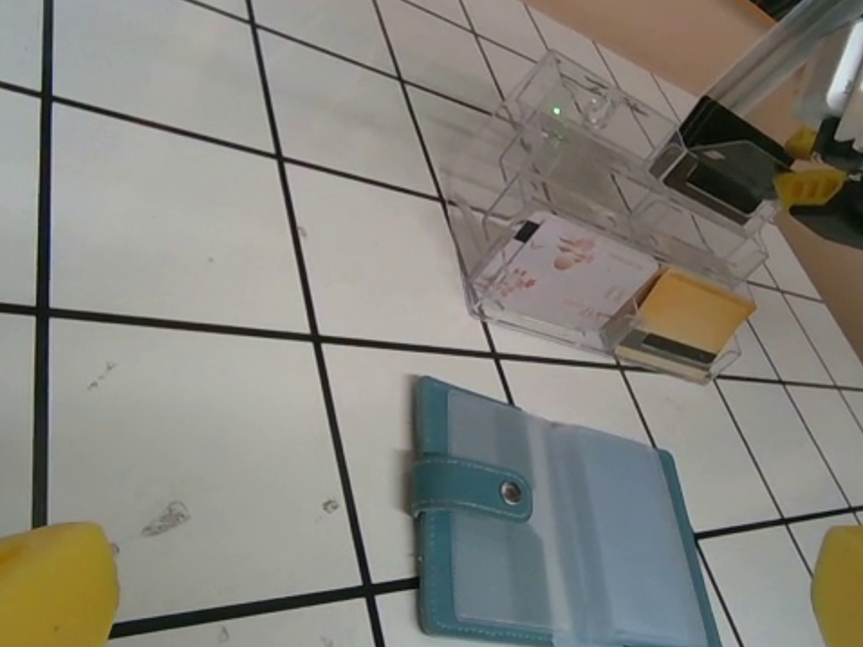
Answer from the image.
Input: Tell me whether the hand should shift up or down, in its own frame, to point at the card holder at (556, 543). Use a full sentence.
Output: For pointing at the card holder at (556, 543), the required vertical shift in gripper coordinates is down.
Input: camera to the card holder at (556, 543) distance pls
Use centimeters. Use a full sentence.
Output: From the look of it, the card holder at (556, 543) is 29.0 centimeters from the camera.
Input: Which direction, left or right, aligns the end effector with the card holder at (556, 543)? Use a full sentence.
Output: To line up with the card holder at (556, 543), the gripper must shift right.
